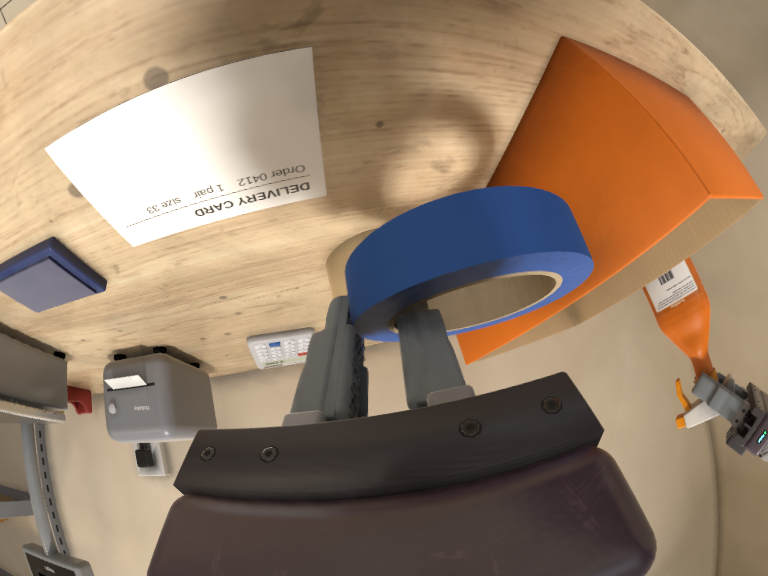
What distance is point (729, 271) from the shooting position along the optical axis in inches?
21.54

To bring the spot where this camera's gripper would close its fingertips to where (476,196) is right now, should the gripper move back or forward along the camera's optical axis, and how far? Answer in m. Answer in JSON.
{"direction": "back", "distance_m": 0.061}

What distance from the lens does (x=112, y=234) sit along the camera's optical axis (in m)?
0.157

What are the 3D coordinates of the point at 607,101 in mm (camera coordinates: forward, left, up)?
(105, -108, 90)

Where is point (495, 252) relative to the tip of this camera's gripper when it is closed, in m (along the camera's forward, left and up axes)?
(-0.067, -0.034, 0.023)

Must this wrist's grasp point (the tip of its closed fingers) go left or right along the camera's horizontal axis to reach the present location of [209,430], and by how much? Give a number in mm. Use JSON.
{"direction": "left", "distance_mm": 44}

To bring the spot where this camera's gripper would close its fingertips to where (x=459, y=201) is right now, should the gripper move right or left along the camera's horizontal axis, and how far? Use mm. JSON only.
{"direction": "right", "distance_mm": 25}

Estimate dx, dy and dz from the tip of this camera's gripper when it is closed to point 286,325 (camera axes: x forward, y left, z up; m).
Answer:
(0.254, 0.130, -0.038)

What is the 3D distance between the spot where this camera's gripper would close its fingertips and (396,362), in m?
0.508

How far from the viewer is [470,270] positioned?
89mm

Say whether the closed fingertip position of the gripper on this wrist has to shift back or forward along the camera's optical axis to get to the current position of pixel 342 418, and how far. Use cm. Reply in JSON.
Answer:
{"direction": "back", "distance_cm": 7.1}

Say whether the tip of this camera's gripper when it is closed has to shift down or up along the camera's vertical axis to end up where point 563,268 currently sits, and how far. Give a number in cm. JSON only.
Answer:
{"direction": "up", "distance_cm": 2.0}

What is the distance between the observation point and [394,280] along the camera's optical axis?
98 millimetres

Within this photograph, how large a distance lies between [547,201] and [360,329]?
0.090m

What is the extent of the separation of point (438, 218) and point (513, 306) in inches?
3.63

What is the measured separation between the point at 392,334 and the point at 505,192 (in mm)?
89

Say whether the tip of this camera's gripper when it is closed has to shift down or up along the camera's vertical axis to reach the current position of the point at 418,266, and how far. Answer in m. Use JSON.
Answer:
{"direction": "up", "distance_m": 0.019}

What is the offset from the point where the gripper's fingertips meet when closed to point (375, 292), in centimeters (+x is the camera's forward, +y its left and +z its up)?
(-4.9, 0.1, 1.1)

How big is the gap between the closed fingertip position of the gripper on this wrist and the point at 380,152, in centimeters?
9.8

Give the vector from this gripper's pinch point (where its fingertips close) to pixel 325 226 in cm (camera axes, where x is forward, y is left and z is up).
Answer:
(8.1, 4.3, 6.0)
